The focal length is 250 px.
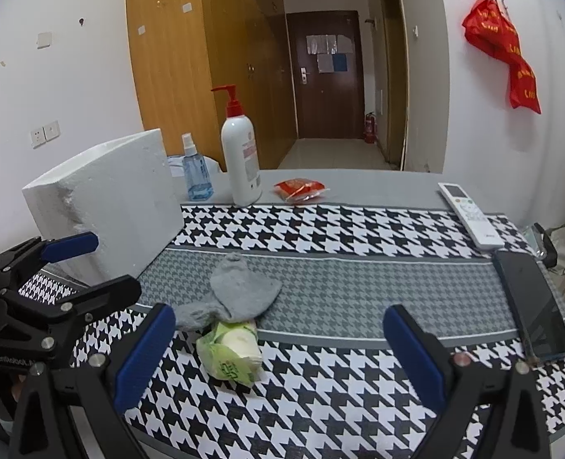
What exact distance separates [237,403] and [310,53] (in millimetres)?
3915

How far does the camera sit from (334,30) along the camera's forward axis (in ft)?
8.914

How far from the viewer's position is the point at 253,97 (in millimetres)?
1868

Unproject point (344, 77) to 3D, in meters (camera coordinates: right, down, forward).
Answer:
(0.903, -2.185, 3.097)

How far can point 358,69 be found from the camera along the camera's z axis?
2.982m

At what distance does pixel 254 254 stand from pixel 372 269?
0.464 ft

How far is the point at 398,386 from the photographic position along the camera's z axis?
0.498ft

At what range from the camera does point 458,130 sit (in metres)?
0.980

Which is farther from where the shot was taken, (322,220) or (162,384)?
(322,220)

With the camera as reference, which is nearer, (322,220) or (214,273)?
(214,273)

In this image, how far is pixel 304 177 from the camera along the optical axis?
498 mm

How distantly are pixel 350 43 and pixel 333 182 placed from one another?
3.546 meters

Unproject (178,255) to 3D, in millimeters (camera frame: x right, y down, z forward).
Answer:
(-142, 35, 323)

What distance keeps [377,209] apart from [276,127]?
8.246 ft

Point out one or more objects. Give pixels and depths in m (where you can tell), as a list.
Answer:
- green tissue pack (232, 351): 0.149 m
- blue spray bottle (196, 174): 0.439 m
- dark phone (534, 307)
- white remote (470, 214): 0.300 m
- red packet (299, 189): 0.396 m
- white pump bottle (241, 157): 0.373 m

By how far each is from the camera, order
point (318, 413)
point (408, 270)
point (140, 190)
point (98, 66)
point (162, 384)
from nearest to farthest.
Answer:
point (318, 413)
point (162, 384)
point (408, 270)
point (140, 190)
point (98, 66)

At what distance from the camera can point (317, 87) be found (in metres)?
3.266

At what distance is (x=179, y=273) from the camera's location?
290mm
